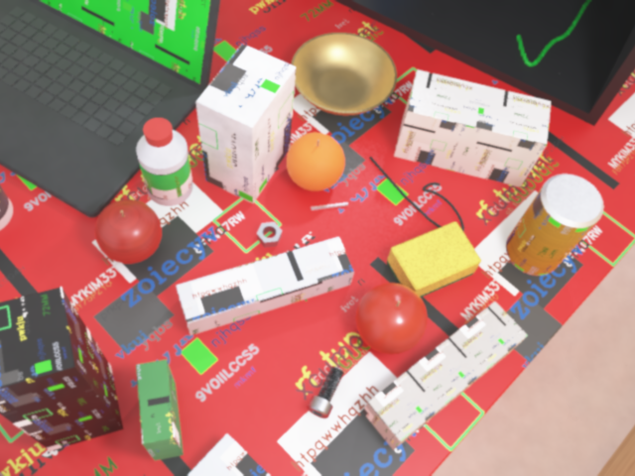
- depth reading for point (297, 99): 887 millimetres
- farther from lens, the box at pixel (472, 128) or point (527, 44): point (527, 44)
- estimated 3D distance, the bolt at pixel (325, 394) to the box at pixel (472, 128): 348 millimetres
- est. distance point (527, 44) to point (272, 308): 542 millimetres
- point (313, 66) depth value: 903 millimetres
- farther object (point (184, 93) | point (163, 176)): point (184, 93)
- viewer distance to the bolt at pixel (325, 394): 678 millimetres
